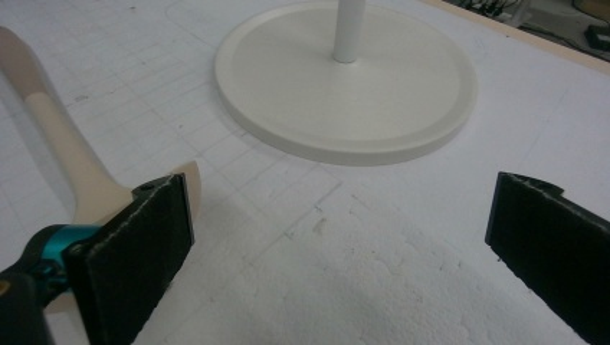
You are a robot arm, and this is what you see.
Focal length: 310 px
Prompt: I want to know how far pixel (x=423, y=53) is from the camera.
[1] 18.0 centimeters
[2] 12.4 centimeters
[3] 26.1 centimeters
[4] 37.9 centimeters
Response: 3

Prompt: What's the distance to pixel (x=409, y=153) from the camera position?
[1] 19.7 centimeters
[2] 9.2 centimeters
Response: 1

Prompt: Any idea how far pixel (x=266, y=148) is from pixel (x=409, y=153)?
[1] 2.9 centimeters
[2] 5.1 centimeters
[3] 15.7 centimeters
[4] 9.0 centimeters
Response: 4

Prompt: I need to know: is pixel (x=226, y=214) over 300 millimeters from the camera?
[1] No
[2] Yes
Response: 1

